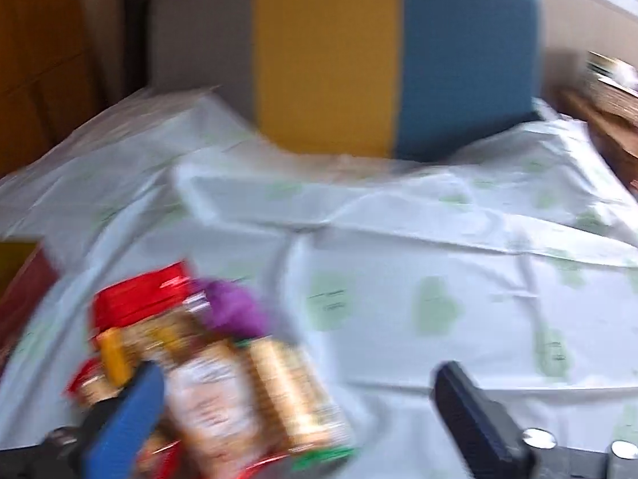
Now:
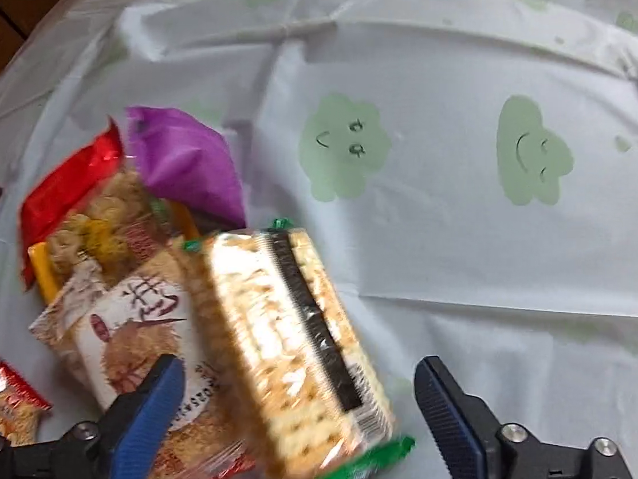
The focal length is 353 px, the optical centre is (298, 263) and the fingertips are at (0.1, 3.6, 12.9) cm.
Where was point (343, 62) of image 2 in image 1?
[333, 251]
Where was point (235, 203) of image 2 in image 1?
[266, 328]
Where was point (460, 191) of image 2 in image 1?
[391, 329]
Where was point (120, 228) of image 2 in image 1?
[184, 336]
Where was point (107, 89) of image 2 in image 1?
[170, 233]
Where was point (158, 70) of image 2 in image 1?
[210, 231]
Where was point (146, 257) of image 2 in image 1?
[206, 351]
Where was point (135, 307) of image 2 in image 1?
[198, 374]
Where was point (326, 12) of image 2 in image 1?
[324, 215]
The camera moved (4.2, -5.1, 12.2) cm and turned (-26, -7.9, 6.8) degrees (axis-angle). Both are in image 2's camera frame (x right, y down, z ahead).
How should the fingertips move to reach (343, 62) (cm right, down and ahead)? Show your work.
Same point in image 1: (333, 251)
Lens distortion: too large to triangulate
Depth by eye ≈ 17.9 cm
Right of the camera ≈ 2.6 cm
Down from the camera ≈ -11.6 cm
From the fingertips = (right, down, depth) - fingertips = (2.6, -11.6, 17.9) - (0.1, 3.6, 12.9) = (2.5, -15.2, 5.0) cm
Between the fingers? no
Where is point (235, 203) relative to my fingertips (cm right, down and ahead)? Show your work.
Same point in image 1: (266, 328)
Lens distortion: small
Corrected for the turn = (266, 328) rotated by (26, 7.9, -6.8) degrees = (314, 165)
Shift in x = 314 - 235 = 79 px
Pixels from centre = 314 - 298 = 16 px
Depth = (focal length * move right - pixels from centre * move ahead) / shift = (353 * 4.2 - 16 * 12.2) / 79 = (1482.6 - 195.2) / 79 = 1287.4 / 79 = 16.3 cm
Right of the camera = (x - centre x) * depth / focal length = (235 - 298) * 16.3 / 353 = -2.9 cm
Down from the camera = (y - centre y) * depth / focal length = (203 - 263) * 16.3 / 353 = -2.8 cm
From the fingertips = (right, down, depth) - fingertips = (-2.9, -2.8, 16.3) - (0.1, 3.6, 12.9) = (-3.0, -6.4, 3.4) cm
Between the fingers? no
